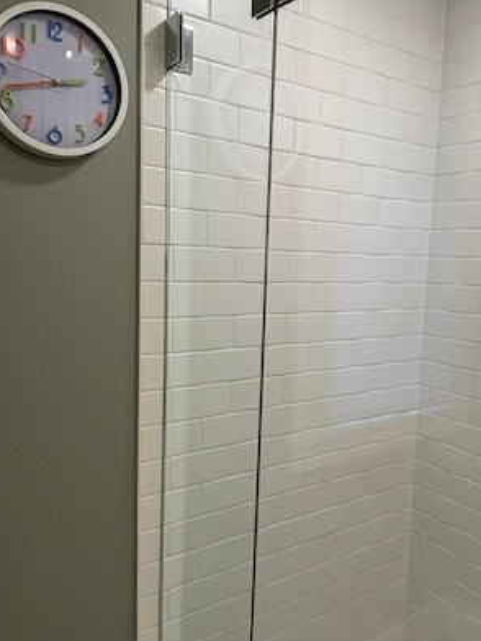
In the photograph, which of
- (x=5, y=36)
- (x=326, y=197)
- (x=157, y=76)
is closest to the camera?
(x=5, y=36)

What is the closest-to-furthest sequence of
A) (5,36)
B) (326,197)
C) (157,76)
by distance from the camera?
(5,36) → (157,76) → (326,197)

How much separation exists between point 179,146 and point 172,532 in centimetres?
97

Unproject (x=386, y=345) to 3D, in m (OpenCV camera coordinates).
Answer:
(0.48, 0.08, 1.68)

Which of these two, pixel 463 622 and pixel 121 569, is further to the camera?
pixel 463 622

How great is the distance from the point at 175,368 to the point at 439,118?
1161 millimetres

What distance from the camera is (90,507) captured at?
4.12 ft

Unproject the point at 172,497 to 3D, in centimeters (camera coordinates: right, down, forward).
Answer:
(-17, 46, 137)

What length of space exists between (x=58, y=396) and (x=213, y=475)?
0.45 metres

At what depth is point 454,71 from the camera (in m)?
1.63

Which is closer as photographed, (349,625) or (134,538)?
(134,538)

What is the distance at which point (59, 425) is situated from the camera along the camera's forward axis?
3.93 feet

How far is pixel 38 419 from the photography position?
117 centimetres

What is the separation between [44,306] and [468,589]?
1.50 meters

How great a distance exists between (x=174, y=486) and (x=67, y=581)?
1.04 ft

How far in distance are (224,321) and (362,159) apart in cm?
66

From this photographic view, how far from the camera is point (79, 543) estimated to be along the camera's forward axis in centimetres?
125

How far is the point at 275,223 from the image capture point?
1.40 meters

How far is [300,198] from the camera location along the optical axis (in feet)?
4.77

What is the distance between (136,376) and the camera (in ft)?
4.23

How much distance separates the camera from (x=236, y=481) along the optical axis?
1.38m

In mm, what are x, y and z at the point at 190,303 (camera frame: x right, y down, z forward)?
(-120, -41, 1331)

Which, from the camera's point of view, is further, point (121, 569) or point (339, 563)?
point (339, 563)
